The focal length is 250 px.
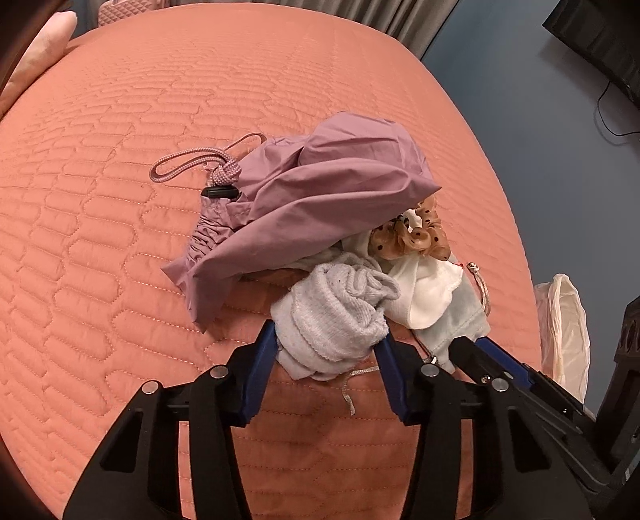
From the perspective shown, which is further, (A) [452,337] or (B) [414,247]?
(A) [452,337]

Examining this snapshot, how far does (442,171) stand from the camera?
0.244 m

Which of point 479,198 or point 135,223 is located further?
point 479,198

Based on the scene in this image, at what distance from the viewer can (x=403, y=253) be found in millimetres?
123

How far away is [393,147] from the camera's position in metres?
0.109

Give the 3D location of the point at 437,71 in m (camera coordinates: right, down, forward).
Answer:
(0.691, -1.168, 1.057)

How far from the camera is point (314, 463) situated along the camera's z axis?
0.335 feet

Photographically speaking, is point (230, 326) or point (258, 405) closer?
point (258, 405)

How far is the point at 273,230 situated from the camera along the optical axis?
0.282ft

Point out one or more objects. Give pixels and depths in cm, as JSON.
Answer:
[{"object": "mauve drawstring bag", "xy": [320, 192], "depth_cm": 8.9}, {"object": "white sock", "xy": [424, 288], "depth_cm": 13.5}, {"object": "rolled grey sock", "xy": [336, 312], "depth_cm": 9.6}, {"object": "dotted tan scrunchie", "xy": [416, 236], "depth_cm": 11.8}, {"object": "salmon quilted bed", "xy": [200, 100], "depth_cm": 18.6}]

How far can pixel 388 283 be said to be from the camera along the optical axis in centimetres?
11.0

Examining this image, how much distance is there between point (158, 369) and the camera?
9.9cm

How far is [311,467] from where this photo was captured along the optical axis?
0.331 ft

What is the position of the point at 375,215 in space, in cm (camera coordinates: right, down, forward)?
(2.0, -1.8, 9.4)

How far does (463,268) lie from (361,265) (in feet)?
0.428

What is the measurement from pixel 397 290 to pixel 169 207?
14.8 centimetres

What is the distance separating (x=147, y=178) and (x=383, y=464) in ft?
0.827

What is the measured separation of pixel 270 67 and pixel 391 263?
0.983 ft
